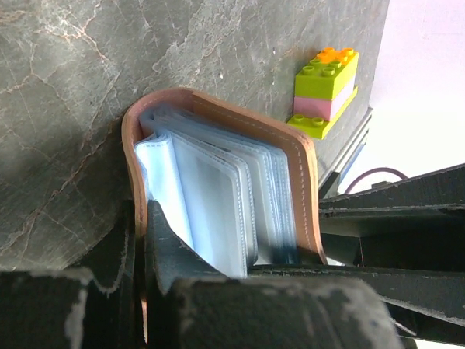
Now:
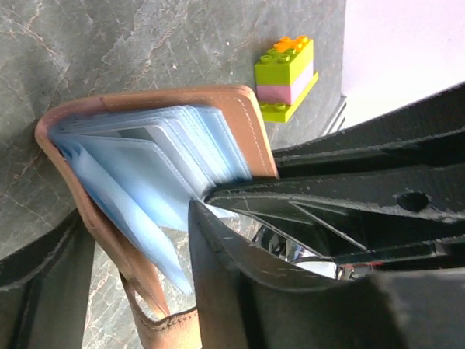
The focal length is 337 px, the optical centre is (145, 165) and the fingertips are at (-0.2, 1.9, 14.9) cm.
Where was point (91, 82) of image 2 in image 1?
[140, 91]
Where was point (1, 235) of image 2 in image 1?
[35, 253]
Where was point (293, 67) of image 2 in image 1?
[337, 82]
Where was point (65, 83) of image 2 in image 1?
[114, 92]
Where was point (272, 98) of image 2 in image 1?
[309, 111]
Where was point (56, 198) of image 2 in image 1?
[92, 215]
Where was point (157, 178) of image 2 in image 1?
[216, 208]
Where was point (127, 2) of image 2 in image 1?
[185, 5]
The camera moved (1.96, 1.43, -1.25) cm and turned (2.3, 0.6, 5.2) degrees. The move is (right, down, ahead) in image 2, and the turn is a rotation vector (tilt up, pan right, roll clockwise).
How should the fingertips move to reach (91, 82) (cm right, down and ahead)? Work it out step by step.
Same point in image 1: (140, 91)
Lens distortion: small
Corrected for the turn = (140, 91) rotated by (-2.3, -0.6, -5.2) degrees = (131, 106)
Parallax in x = 131 - 91 = 40 px
Pixels from centre = 131 - 145 = -14 px
Depth = (focal length * move right - pixels from centre * move ahead) / parallax = (337 * 1.96 - (-14) * (-1.25)) / 40 = (660.52 - 17.5) / 40 = 643.02 / 40 = 16.1 cm
Right of the camera = (x - centre x) * depth / focal length = (91 - 145) * 16.1 / 337 = -2.6 cm
Down from the camera = (y - centre y) * depth / focal length = (82 - 165) * 16.1 / 337 = -4.0 cm
Offset = (right, down, depth) - fingertips = (-2.6, -4.0, 16.1) - (-0.2, 1.9, 14.9) = (-2.4, -5.9, 1.2) cm
Between the fingers? no
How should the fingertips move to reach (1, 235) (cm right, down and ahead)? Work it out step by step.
Same point in image 1: (35, 253)
Lens distortion: small
Corrected for the turn = (35, 253) rotated by (-2.3, -0.6, -5.2) degrees = (39, 278)
Parallax in y = 278 - 235 = 43 px
Pixels from centre = 278 - 165 = 113 px
Depth = (focal length * move down - pixels from centre * move ahead) / parallax = (337 * 1.43 - 113 * (-1.25)) / 43 = (481.91 - (-141.25)) / 43 = 623.16 / 43 = 14.5 cm
Right of the camera = (x - centre x) * depth / focal length = (1 - 145) * 14.5 / 337 = -6.2 cm
Down from the camera = (y - centre y) * depth / focal length = (235 - 165) * 14.5 / 337 = 3.0 cm
Offset = (right, down, depth) - fingertips = (-6.2, 3.0, 14.5) - (-0.2, 1.9, 14.9) = (-6.0, 1.1, -0.4) cm
Between the fingers? no
